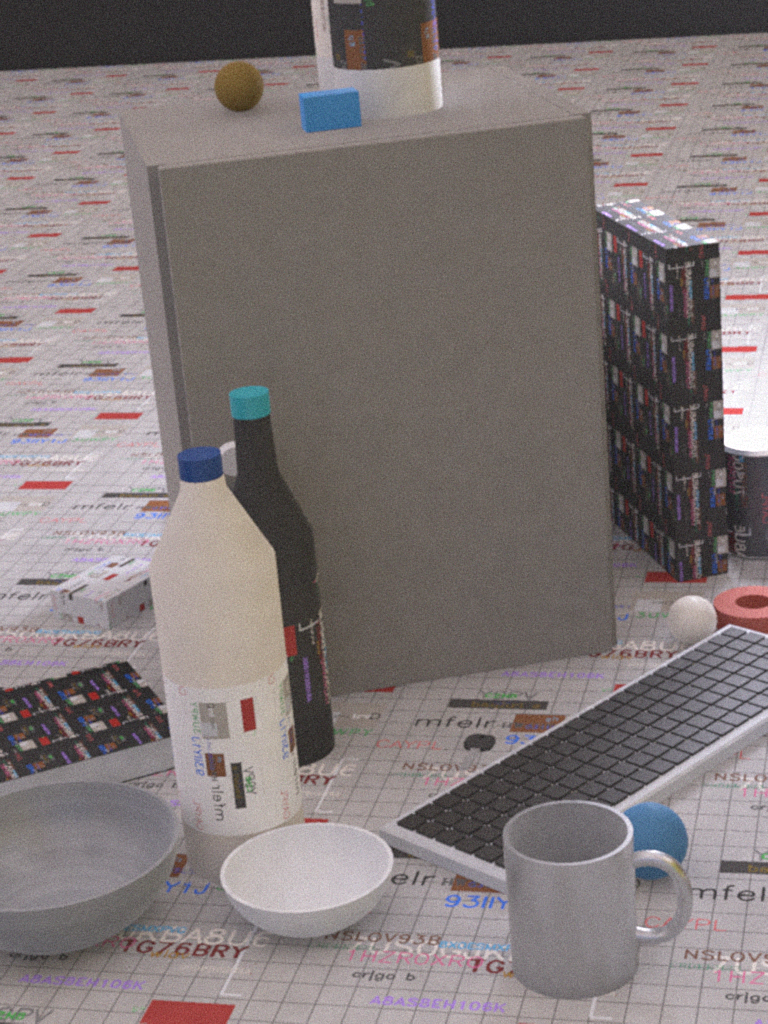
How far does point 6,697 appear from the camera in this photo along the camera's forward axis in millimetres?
1749

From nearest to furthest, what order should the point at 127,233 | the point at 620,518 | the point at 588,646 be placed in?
1. the point at 588,646
2. the point at 620,518
3. the point at 127,233

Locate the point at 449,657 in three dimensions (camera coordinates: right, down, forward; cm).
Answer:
(5.6, 12.3, 176.9)

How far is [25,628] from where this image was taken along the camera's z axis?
195.8 centimetres

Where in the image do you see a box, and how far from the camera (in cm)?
[664, 387], 187.8 cm

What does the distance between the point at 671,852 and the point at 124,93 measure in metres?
3.796

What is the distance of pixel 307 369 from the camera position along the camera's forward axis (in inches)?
65.34

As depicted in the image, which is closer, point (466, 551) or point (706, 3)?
point (466, 551)

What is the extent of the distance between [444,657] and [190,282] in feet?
1.287

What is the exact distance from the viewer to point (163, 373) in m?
1.767

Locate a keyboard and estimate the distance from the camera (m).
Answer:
(603, 754), 1.597 m

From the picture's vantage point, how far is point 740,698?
166.0cm

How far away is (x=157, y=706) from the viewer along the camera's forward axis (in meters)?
1.708

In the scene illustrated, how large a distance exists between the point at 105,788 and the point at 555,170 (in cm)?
59.3

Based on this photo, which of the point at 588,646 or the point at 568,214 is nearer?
the point at 568,214

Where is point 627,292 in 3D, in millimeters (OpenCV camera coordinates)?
(225, -203, 1932)

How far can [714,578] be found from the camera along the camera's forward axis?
1933 mm

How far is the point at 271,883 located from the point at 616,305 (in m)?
0.740

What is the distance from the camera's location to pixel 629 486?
6.619ft
